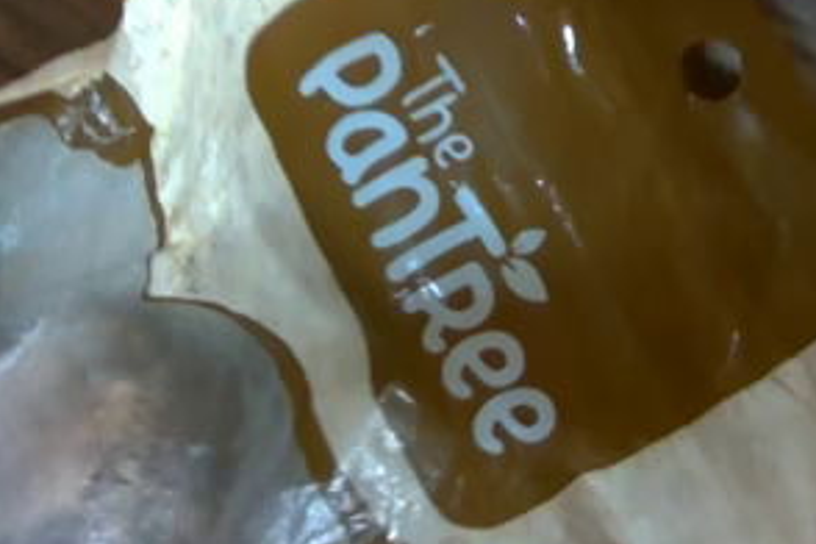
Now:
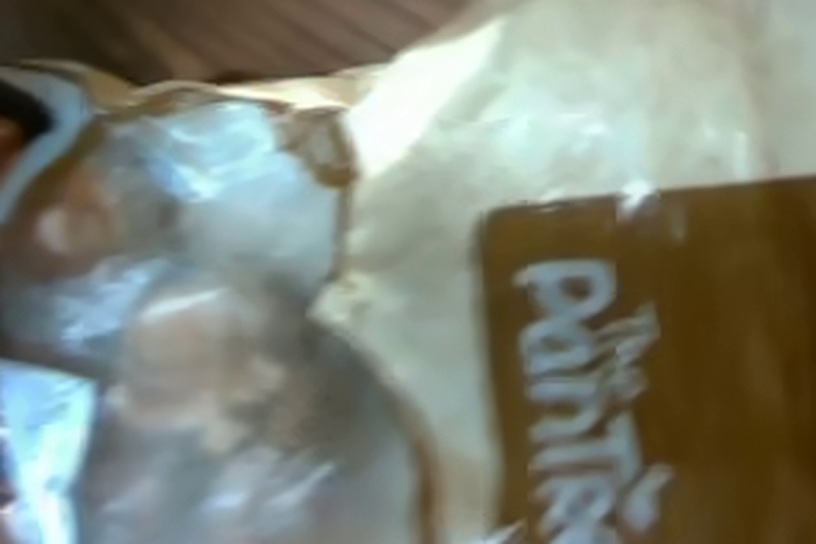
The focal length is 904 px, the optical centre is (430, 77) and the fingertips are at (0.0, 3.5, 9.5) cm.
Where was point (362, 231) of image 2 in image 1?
[171, 182]
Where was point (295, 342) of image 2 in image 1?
[141, 339]
